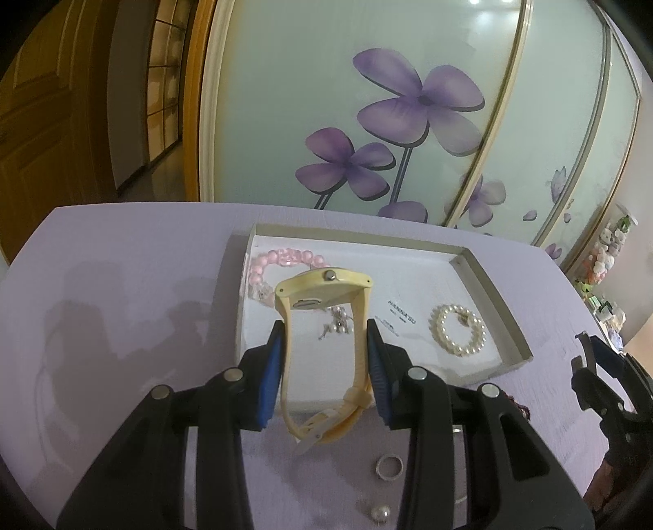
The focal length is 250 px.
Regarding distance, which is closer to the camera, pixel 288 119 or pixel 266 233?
pixel 266 233

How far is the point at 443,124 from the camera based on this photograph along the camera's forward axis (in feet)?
1.920

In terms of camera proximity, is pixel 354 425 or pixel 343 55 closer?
pixel 354 425

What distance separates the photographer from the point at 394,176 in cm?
69.8

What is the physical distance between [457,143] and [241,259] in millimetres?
722

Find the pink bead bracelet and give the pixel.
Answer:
[285, 261]

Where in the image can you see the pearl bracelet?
(457, 330)

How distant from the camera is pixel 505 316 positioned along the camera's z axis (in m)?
0.247

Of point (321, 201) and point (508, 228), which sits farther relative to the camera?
point (508, 228)

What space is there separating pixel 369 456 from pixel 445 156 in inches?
30.77

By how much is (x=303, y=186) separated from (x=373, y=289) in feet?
1.647

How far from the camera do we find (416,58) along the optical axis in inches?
17.51

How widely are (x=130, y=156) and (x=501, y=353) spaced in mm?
2450

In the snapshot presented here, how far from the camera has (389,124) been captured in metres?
0.581

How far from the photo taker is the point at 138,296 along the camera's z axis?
18.9cm

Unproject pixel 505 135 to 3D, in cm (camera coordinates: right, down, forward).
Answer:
(63.8, -46.3, 62.9)

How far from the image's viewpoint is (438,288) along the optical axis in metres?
0.285

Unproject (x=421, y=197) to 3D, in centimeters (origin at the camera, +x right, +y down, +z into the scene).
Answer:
(31.4, -22.4, 76.0)

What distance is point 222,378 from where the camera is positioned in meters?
0.073

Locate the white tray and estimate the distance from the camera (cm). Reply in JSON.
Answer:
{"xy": [496, 294], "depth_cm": 26.6}

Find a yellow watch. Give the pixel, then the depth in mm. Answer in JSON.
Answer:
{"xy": [323, 326], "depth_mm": 214}
